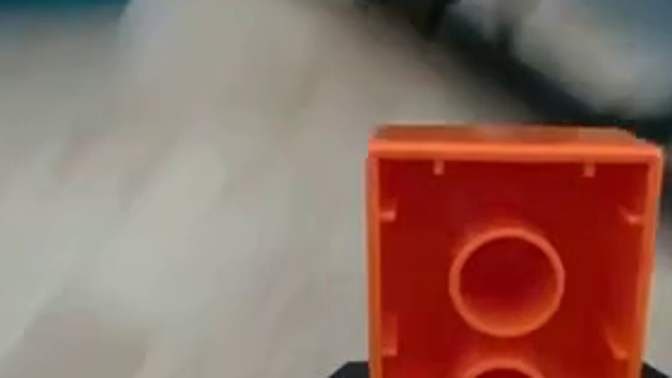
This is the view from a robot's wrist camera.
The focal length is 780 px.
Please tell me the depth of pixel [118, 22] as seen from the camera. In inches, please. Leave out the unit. 17.9
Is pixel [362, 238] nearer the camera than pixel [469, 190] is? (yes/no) no
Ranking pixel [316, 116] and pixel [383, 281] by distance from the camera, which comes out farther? pixel [316, 116]
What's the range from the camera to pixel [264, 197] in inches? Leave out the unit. 16.9
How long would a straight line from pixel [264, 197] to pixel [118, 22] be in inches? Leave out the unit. 5.1
